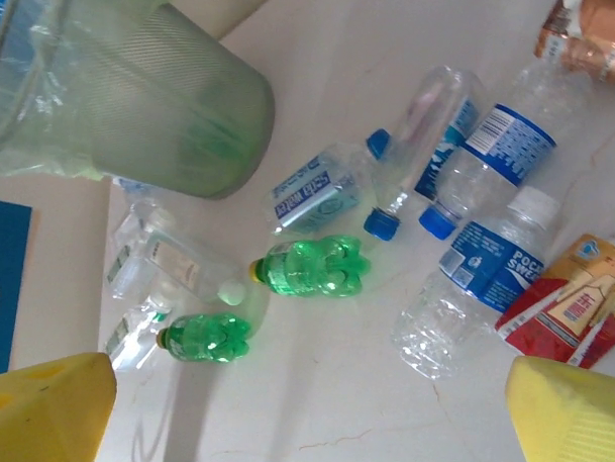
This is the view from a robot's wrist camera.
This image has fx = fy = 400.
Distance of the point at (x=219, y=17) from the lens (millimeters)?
The point at (x=219, y=17) sits about 679 millimeters away.
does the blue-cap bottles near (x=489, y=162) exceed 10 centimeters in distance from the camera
yes
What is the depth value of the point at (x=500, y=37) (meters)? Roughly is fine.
The camera is 0.37 meters from the point at (x=500, y=37).
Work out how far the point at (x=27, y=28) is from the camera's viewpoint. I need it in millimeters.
Roughly 505 millimeters.
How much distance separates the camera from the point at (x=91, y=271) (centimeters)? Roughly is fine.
Depth: 85 centimeters.
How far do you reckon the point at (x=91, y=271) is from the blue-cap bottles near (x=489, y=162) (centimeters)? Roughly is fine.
About 83 centimeters.
